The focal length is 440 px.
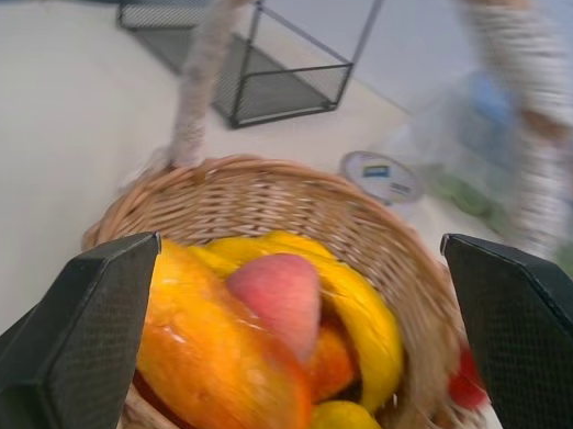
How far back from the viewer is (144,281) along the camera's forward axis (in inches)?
3.63

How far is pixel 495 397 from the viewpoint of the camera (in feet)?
0.26

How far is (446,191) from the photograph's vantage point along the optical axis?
0.53 metres

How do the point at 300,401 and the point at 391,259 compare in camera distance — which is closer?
the point at 300,401

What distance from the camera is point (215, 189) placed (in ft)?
0.90

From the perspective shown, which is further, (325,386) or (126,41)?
(126,41)

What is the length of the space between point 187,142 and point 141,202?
0.132 ft

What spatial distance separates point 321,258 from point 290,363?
0.285 feet

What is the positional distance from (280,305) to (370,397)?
0.278 ft

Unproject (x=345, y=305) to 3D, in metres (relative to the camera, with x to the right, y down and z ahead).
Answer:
(0.033, 0.051, 0.244)

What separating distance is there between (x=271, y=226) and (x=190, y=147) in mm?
95

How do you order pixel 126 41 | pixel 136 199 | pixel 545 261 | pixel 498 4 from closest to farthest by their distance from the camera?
pixel 545 261, pixel 498 4, pixel 136 199, pixel 126 41

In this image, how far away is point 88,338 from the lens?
2.50 inches

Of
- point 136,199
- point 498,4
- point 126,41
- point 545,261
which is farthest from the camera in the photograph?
point 126,41

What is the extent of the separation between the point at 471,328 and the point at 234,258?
0.587ft

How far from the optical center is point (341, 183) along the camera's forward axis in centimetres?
29.0

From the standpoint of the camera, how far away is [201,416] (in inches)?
6.33

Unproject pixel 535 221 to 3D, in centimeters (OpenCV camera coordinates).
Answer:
(8.7, 0.2, 15.4)

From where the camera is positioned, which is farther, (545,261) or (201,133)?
(201,133)

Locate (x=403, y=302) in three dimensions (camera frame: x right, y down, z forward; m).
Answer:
(0.073, 0.055, 0.274)

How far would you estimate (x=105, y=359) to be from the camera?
0.07m

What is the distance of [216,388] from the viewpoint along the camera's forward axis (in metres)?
0.16

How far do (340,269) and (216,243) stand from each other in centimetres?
7.8
